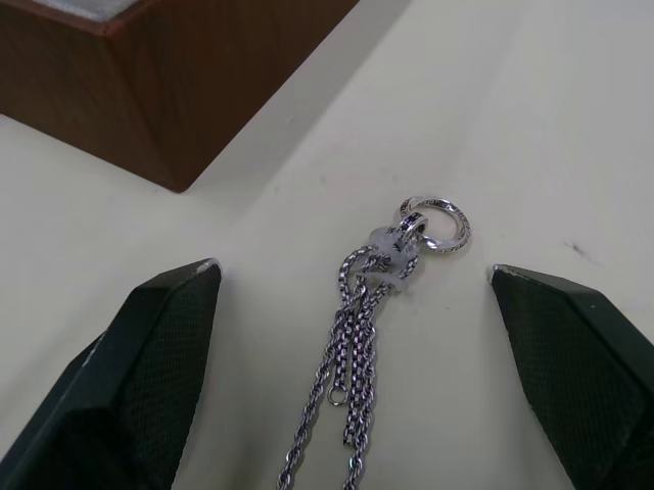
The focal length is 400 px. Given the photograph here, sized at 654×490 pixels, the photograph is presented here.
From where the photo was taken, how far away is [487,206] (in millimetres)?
119

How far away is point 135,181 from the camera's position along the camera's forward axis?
12.5 centimetres

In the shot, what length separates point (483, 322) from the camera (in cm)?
10.0

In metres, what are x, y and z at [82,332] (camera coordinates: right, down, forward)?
(-0.060, 0.022, 0.098)

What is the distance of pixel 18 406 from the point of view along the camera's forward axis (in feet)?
0.29

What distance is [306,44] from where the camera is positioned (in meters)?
0.15

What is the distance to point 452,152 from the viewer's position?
13.2 centimetres

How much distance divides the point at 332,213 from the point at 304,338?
0.04 meters

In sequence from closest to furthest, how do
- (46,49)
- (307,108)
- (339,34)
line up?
(46,49)
(307,108)
(339,34)

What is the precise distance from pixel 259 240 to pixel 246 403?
44mm

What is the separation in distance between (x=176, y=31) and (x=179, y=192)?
4.5cm

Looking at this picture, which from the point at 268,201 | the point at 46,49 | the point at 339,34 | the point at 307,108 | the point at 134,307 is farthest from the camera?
the point at 339,34

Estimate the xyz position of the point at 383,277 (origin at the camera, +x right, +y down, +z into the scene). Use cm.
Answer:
(1.5, 0.8, 10.2)

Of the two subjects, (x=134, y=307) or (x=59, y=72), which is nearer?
(x=134, y=307)

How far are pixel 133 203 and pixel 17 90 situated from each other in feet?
0.15

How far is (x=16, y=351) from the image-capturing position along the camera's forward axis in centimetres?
9.6

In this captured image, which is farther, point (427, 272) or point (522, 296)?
point (427, 272)

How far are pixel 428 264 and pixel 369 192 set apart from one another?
3.0cm

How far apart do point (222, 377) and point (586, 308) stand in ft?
0.25

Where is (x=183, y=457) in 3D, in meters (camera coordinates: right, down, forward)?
(-0.030, 0.045, 0.083)

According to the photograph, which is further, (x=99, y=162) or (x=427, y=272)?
(x=99, y=162)

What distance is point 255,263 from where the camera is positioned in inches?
4.30

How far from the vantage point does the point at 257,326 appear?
3.91 inches
